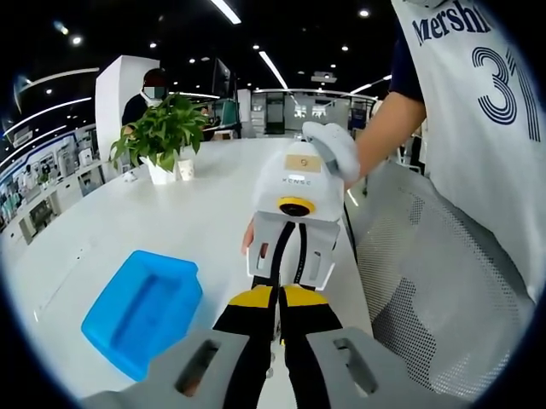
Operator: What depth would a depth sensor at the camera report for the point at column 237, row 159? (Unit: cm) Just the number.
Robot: 89.3
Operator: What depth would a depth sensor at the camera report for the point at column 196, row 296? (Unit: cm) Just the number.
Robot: 19.5
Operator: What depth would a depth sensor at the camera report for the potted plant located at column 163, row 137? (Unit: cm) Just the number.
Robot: 42.1
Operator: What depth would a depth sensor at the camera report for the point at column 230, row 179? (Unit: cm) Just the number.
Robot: 62.4
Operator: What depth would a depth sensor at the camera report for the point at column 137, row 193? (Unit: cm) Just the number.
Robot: 52.9
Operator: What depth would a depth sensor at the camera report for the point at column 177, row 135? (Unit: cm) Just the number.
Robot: 51.8
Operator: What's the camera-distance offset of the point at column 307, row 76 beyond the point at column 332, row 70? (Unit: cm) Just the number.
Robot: 61.7
